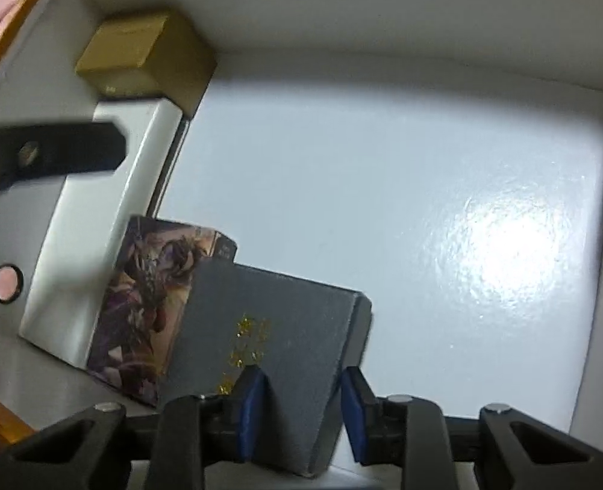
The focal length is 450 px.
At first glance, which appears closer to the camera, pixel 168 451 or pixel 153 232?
pixel 168 451

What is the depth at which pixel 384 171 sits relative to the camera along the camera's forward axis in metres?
0.21

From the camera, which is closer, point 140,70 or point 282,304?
point 282,304

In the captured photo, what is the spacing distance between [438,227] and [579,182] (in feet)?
0.24

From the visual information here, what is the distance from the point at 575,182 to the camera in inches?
7.14

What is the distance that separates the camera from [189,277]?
0.20 meters

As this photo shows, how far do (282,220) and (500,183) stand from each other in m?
0.11

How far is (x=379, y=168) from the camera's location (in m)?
0.22

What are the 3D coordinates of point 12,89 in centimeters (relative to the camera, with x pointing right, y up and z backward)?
(-15.6, 8.7, -19.9)

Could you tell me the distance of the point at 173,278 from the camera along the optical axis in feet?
0.68

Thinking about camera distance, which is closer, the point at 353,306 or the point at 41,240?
the point at 353,306

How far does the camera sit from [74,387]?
179 millimetres

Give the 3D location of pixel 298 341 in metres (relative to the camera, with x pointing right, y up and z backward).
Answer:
(-0.001, -0.037, -0.168)

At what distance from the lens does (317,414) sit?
0.15 m

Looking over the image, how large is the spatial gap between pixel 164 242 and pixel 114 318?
0.152ft

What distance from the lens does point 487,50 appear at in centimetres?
19.8

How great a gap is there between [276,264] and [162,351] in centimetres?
6.8

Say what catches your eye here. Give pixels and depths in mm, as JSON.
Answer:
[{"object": "small gold box", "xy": [144, 52], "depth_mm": 216}, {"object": "long white carton", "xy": [99, 227], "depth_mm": 227}, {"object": "dark grey box", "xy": [274, 341], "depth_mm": 172}]
